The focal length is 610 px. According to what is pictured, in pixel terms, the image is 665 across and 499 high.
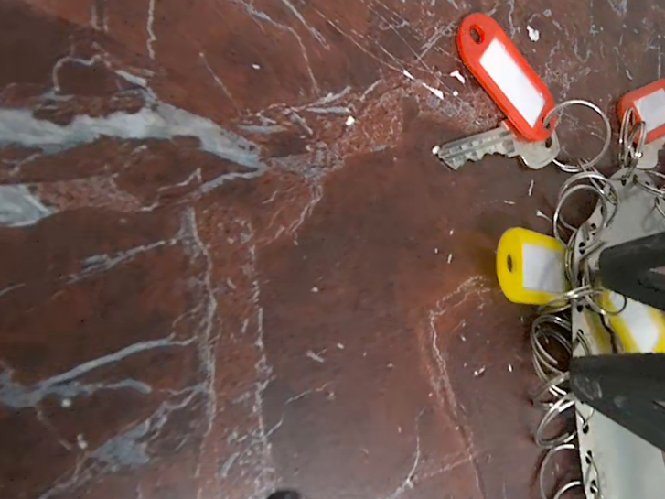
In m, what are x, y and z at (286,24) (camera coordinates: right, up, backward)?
(-0.011, 0.057, -0.167)

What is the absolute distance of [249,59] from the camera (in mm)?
162

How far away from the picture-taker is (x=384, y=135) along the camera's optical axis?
18.0 centimetres

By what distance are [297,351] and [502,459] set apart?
0.08 metres

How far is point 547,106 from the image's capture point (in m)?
0.21

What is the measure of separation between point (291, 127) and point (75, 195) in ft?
0.17

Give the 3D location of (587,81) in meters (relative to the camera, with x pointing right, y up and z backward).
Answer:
(0.101, 0.062, -0.224)

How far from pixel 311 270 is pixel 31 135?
67 mm

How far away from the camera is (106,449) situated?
14.8cm

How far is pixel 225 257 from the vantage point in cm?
15.9

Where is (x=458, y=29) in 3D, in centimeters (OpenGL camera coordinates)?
(4.2, 6.8, -19.3)

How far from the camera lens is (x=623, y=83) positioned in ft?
0.77

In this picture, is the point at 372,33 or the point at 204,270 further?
the point at 372,33

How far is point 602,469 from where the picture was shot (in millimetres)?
217

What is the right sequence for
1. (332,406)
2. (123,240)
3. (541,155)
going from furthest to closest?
(541,155) → (332,406) → (123,240)

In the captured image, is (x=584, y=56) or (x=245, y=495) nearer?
(x=245, y=495)

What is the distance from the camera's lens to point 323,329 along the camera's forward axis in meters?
0.17

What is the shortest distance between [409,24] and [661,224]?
0.447 feet

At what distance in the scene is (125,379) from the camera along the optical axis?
0.15 meters

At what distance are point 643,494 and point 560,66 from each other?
0.519 feet

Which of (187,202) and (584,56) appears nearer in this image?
(187,202)

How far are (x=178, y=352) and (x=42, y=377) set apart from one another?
25mm

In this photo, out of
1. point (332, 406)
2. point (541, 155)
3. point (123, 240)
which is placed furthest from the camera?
point (541, 155)
